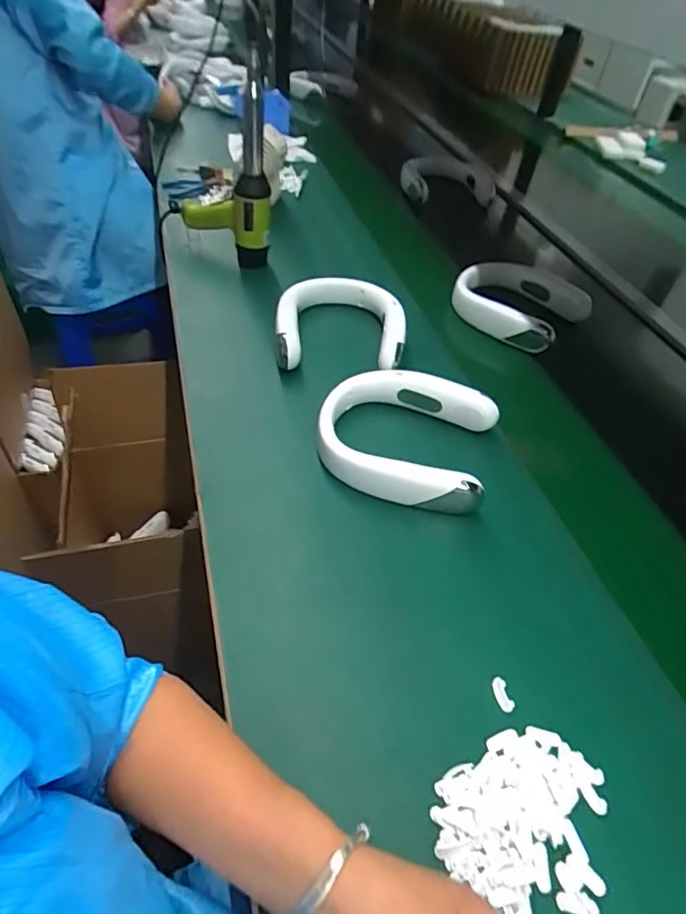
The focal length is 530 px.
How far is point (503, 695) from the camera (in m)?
0.468
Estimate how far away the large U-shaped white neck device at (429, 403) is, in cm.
63.5
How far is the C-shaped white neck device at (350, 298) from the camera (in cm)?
76.0
